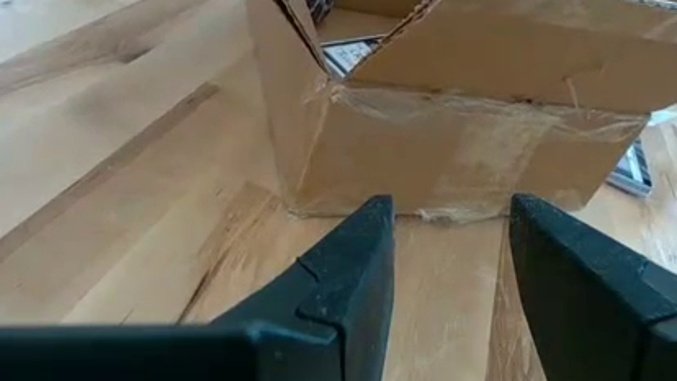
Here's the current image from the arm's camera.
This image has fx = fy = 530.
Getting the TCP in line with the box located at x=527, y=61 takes 40 mm to the right and 5 mm up.
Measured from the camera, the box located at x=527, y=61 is 231 mm away.
